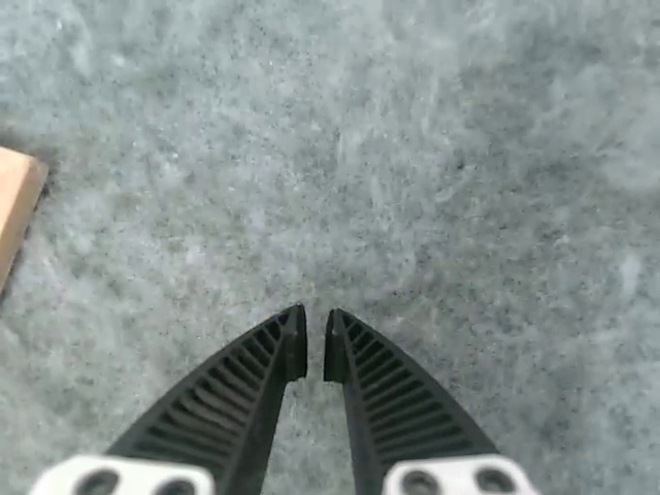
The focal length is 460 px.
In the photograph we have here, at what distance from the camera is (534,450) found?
13.5 cm

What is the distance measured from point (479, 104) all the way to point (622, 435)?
0.107 metres

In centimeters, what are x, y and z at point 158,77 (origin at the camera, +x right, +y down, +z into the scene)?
(-5.9, -5.5, 15.1)

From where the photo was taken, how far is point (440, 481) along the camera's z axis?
0.237ft

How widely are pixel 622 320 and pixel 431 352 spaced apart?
57 mm

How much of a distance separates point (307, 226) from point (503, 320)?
0.215ft

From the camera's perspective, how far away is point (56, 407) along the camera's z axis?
5.43 inches

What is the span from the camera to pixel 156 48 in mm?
152

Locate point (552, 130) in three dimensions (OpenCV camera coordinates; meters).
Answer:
(0.066, -0.037, 0.146)

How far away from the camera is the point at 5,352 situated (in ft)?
0.460

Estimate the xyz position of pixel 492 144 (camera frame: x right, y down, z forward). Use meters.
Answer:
(0.048, -0.032, 0.146)

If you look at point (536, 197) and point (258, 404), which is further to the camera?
point (536, 197)

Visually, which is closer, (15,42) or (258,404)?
(258,404)

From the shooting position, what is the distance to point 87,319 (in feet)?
0.462

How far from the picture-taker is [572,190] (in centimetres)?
14.4

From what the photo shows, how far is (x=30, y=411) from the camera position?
138mm

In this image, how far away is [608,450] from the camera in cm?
13.4

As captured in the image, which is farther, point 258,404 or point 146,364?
point 146,364

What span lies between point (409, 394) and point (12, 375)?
12.1cm

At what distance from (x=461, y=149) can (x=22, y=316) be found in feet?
0.473

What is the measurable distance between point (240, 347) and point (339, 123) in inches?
3.05
